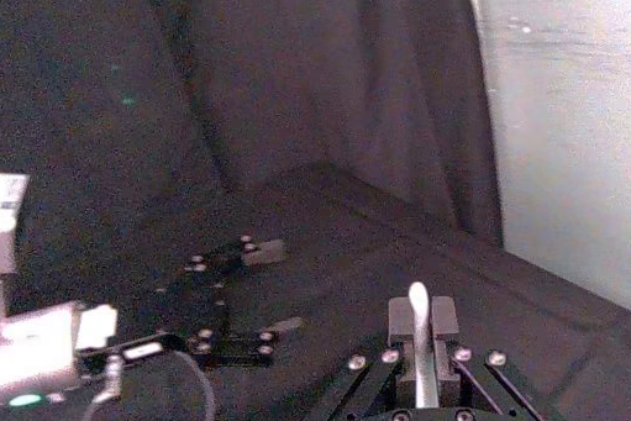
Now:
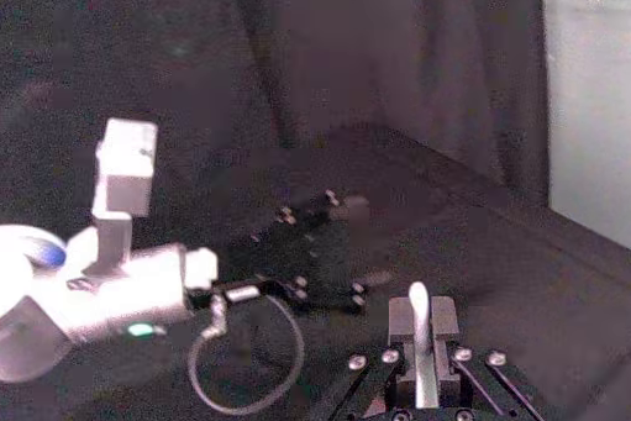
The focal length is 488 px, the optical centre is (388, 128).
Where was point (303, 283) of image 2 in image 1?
[207, 335]
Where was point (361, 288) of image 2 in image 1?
[269, 336]
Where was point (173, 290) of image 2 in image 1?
[62, 353]
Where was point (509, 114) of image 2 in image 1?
[455, 148]
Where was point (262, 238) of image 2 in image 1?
[169, 290]
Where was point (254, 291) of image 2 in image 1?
[157, 348]
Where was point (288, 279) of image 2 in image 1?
[192, 332]
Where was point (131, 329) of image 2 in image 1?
[13, 400]
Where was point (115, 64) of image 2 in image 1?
[40, 116]
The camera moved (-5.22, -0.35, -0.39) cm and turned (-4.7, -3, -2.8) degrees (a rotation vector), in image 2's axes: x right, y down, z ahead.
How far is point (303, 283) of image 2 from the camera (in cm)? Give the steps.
Same point in image 1: (207, 335)
Lens distortion: small
Corrected for the turn = (207, 335) rotated by (4.7, 3, 2.8) degrees = (232, 278)
Disparity in x = 232 - 303 = -71 px
Pixels from centre = 232 - 388 = -156 px
Depth = (focal length * move right - pixels from centre * move ahead) / disparity = (488 * (-5.22) - (-156) * (-0.39)) / (-71) = (-2547.36 - 60.84) / (-71) = -2608.2 / (-71) = 36.7 cm
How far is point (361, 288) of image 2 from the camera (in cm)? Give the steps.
Same point in image 1: (269, 336)
Lens distortion: small
Corrected for the turn = (269, 336) rotated by (4.7, 3, 2.8) degrees = (290, 283)
Disparity in x = 290 - 361 = -71 px
Pixels from centre = 290 - 388 = -98 px
Depth = (focal length * move right - pixels from centre * move ahead) / disparity = (488 * (-5.22) - (-98) * (-0.39)) / (-71) = (-2547.36 - 38.22) / (-71) = -2585.58 / (-71) = 36.4 cm
